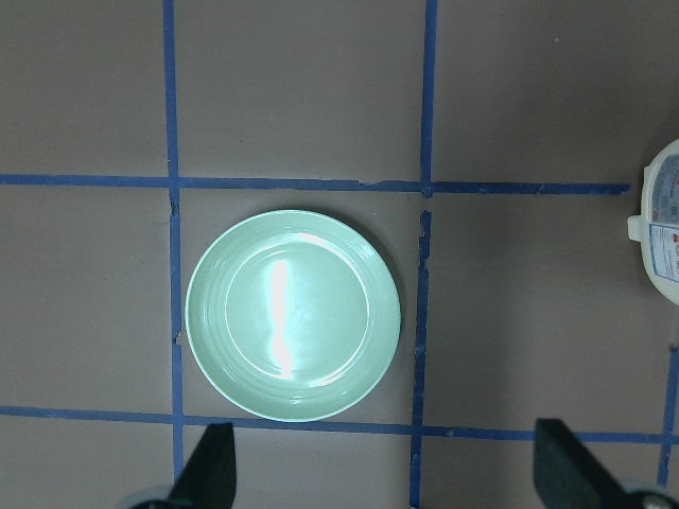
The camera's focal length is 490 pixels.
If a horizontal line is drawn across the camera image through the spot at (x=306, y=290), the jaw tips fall below it.
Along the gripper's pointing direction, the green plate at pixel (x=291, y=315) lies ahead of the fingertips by 32 centimetres.
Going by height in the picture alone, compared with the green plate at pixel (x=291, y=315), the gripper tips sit lower.
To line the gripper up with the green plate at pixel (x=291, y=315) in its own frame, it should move 7 centimetres left and 4 centimetres down.
